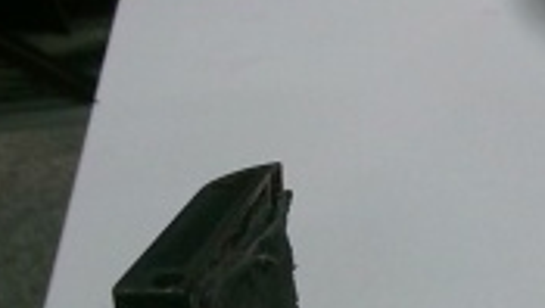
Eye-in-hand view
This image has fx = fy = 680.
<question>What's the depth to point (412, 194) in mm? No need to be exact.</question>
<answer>265</answer>
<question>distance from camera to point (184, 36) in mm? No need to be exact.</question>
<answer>379</answer>
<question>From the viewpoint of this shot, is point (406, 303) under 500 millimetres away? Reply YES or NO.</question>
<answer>YES.</answer>
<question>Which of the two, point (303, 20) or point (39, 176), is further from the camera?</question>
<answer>point (39, 176)</answer>
